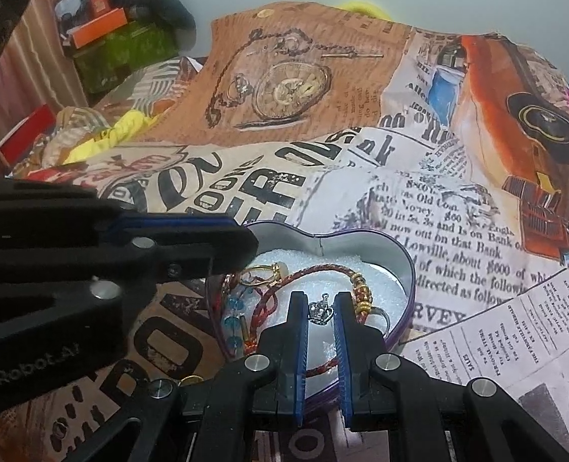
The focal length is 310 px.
Q: Given the heart-shaped tin at x=403, y=268 and the spot at pixel x=492, y=214, return the one closer to the camera.
A: the heart-shaped tin at x=403, y=268
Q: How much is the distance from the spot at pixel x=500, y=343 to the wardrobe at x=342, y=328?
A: not found
